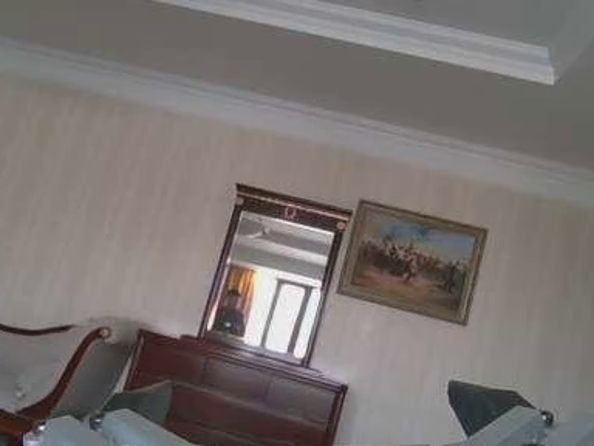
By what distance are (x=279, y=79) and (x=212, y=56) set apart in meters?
0.403

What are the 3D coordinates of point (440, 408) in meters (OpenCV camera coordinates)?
(0.823, 1.068, 3.496)

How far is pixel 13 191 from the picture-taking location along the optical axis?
388.8cm

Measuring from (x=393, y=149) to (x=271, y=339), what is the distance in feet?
4.569

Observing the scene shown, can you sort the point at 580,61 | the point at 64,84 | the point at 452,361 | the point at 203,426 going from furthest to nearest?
the point at 64,84 > the point at 452,361 > the point at 203,426 > the point at 580,61

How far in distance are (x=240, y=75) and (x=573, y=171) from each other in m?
2.085

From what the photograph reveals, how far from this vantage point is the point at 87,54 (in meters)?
3.958

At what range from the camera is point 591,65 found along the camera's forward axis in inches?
105.83

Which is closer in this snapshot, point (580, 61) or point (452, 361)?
point (580, 61)

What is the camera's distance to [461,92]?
10.464ft

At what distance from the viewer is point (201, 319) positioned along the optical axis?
12.025ft

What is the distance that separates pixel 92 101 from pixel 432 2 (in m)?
2.315

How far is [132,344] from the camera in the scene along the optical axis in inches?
127.29

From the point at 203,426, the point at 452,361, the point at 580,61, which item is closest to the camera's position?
the point at 580,61

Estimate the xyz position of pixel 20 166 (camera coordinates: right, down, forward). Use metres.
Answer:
(-1.790, -0.365, 3.920)

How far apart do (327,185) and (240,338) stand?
1.078m

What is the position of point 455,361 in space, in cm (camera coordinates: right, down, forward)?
(92.3, 81.1, 356.1)

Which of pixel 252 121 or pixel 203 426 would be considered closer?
pixel 203 426

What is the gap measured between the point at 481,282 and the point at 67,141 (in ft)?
9.015

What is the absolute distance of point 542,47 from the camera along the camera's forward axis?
112.42 inches

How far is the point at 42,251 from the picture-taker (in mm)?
3796

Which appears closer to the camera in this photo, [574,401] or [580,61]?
[580,61]

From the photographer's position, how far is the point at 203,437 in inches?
121.74
